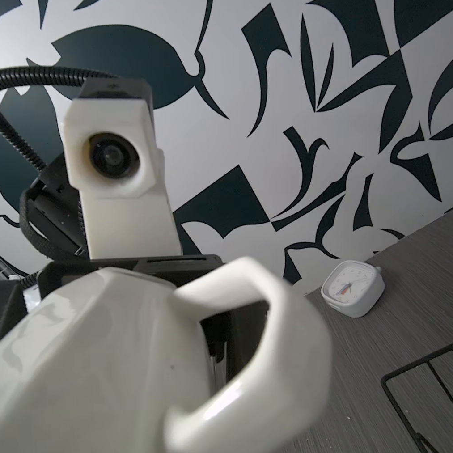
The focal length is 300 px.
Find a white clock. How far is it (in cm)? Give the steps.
Location: (353, 288)
Endpoints: (337, 310), (369, 264)
Size in pixels = √((369 - 337)² + (310 - 264)²) = 56 px
Real size ≈ 9.8 cm
Distance from the camera = focal length × real size / size in pixels = 300 × 9.8 / 56 = 52.5 cm
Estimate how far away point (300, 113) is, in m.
0.56
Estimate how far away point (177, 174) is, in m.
0.60
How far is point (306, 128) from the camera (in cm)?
57.3
